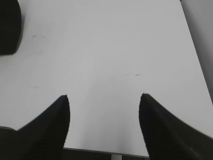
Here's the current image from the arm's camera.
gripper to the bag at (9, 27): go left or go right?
left
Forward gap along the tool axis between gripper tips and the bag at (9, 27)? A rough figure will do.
approx. 27 cm
